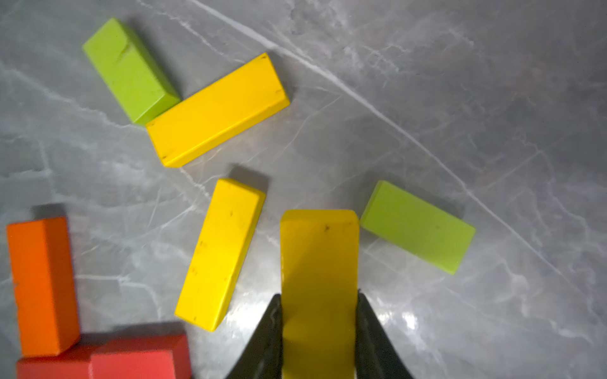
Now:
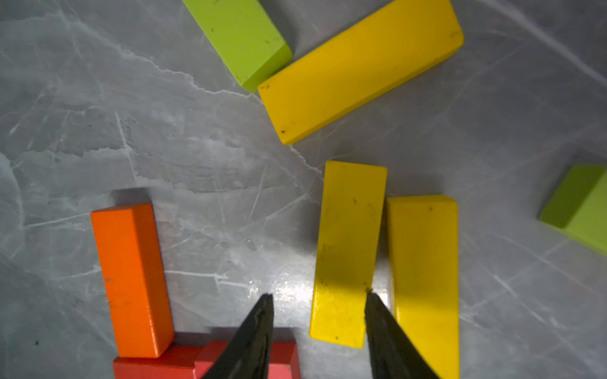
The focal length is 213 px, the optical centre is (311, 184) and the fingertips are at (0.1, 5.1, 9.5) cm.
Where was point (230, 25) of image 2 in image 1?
[126, 80]
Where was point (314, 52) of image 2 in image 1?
[186, 100]
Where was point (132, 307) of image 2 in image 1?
[37, 309]
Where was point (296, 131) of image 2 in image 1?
[174, 157]
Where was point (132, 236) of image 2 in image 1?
[41, 244]
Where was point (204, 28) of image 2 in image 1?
[107, 81]
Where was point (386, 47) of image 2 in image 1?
[235, 98]
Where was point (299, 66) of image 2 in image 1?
[175, 110]
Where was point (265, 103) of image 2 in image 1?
[151, 136]
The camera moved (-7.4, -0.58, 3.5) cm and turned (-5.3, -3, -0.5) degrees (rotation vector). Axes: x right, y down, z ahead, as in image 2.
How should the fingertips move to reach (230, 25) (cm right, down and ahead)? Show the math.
In image 1: (126, 80)
Lens distortion: small
With the camera's turn undone = (126, 80) rotated by (5.3, 3, 0.5) degrees = (137, 58)
Parallax in x = 137 - 230 = -93 px
Pixels from centre = 137 - 311 = -174 px
Depth = (focal length × move right - pixels from centre × move ahead) / parallax = (213 × (-7.4) - (-174) × 3.5) / (-93) = (-1576.2 - (-609)) / (-93) = -967.2 / (-93) = 10.4 cm
Right of the camera ≈ -4.0 cm
Down from the camera ≈ -7.3 cm
Offset = (right, down, depth) - fingertips = (-4.0, -7.3, 10.4) - (0.1, 5.1, 9.5) = (-4.1, -12.4, 0.9) cm
Between the fingers? no
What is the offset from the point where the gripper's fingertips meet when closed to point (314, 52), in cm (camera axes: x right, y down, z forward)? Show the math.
In image 1: (186, 100)
Lens distortion: small
With the camera's turn undone = (186, 100) rotated by (5.3, 3, 0.5) degrees = (197, 78)
Parallax in x = 197 - 314 = -117 px
Pixels from centre = 197 - 311 = -114 px
Depth = (focal length × move right - pixels from centre × move ahead) / parallax = (213 × (-7.4) - (-114) × 3.5) / (-117) = (-1576.2 - (-399)) / (-117) = -1177.2 / (-117) = 10.1 cm
Right of the camera ≈ 0.1 cm
Down from the camera ≈ -5.9 cm
Offset = (right, down, depth) - fingertips = (0.1, -5.9, 10.1) - (0.1, 5.1, 9.5) = (0.0, -11.0, 0.6) cm
Between the fingers? no
